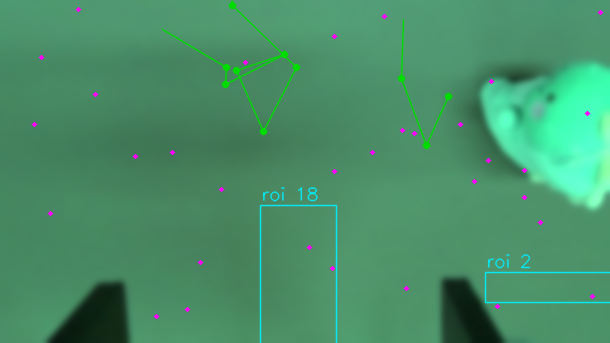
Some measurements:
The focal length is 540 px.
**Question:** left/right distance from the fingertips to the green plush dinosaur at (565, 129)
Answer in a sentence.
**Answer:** Laterally, the green plush dinosaur at (565, 129) lies away from the gripper tips by 22.9 centimeters right.

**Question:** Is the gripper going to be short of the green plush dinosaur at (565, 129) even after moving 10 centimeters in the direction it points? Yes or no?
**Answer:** Yes

